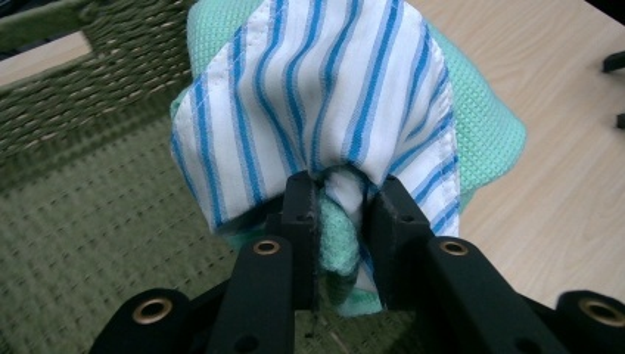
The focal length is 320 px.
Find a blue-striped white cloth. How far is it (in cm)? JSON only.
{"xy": [317, 98], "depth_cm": 9.1}
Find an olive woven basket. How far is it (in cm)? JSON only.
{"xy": [105, 236], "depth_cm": 27.0}
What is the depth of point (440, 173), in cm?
10.7
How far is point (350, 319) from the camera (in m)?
0.26
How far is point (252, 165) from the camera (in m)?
0.10
